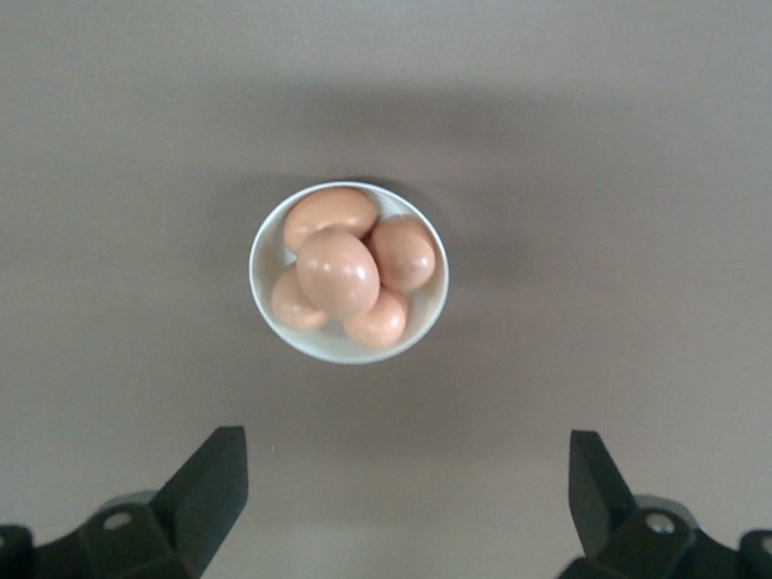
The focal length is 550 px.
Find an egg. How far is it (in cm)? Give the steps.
Position in the image: (335, 266)
Edge pixels: (316, 231), (357, 312)
Span in the image = sqrt((357 - 316)^2 + (312 - 231)^2) = 91 px
Actual span ≈ 5.2 cm
Depth = focal length * actual span / span in the image = 550 * 5.2 / 91 = 31.4 cm
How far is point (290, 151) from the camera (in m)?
0.347
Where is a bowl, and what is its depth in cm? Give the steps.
Position in the image: (328, 344)
Edge pixels: (250, 273), (447, 273)
Span in the image = 447 - 250 = 197 px
Actual span ≈ 12.0 cm
Depth = focal length * actual span / span in the image = 550 * 12.0 / 197 = 33.5 cm
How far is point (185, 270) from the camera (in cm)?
36.9
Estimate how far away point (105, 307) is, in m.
0.374
